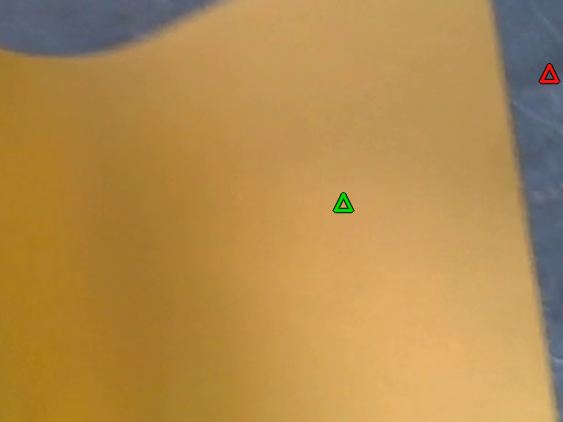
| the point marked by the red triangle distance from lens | 12.2 cm. |
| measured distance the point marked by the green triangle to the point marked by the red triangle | 5.0 cm. |
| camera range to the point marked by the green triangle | 15.3 cm. |
